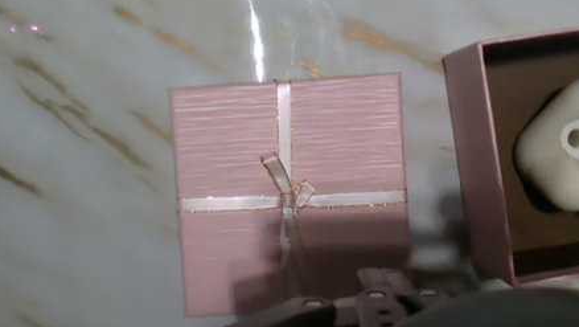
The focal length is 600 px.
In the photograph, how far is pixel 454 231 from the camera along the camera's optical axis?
42.4cm

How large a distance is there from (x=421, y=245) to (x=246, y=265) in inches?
4.86

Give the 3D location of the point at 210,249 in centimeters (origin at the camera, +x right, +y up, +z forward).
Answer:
(-5.5, -6.0, 42.0)

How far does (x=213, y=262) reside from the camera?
42.1cm

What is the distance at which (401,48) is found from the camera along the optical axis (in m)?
0.41

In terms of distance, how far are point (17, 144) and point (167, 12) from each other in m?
0.14

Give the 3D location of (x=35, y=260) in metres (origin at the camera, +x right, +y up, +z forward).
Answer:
(-0.178, -0.067, 0.418)

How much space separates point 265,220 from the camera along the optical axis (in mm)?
419

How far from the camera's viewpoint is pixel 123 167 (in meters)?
0.41

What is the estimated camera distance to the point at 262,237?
16.54 inches

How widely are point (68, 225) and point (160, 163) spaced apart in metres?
0.08

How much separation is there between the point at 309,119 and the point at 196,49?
0.304ft

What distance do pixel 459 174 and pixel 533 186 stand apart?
51 millimetres

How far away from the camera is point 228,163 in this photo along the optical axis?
416 mm

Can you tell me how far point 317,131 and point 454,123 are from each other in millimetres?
94

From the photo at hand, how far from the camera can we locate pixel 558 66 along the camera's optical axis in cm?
41.7

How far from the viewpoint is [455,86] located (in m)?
0.40

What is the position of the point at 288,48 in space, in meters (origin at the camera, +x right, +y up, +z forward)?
(0.000, 0.080, 0.412)
